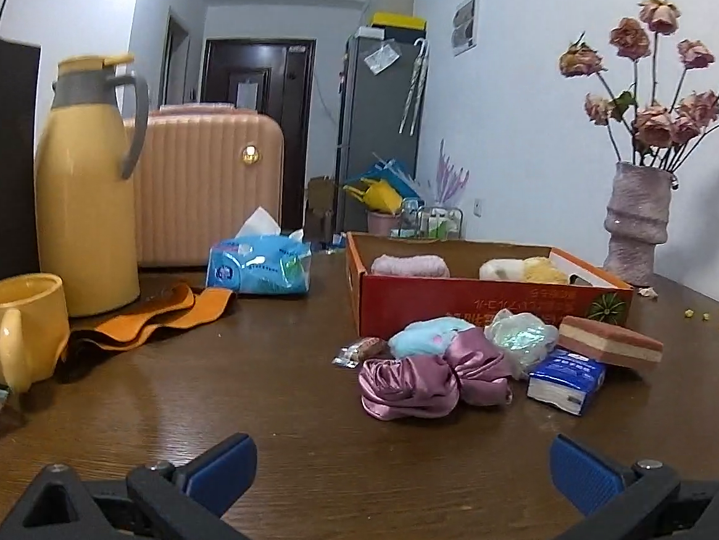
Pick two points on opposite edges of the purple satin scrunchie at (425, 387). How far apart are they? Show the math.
Real span ≈ 11.9 cm
Edges: (361, 392), (508, 362)
Apparent span = sqrt((508 - 361)^2 + (392 - 362)^2) = 150 px
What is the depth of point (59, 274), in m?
0.423
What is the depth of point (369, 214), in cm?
310.5
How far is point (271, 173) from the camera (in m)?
0.634
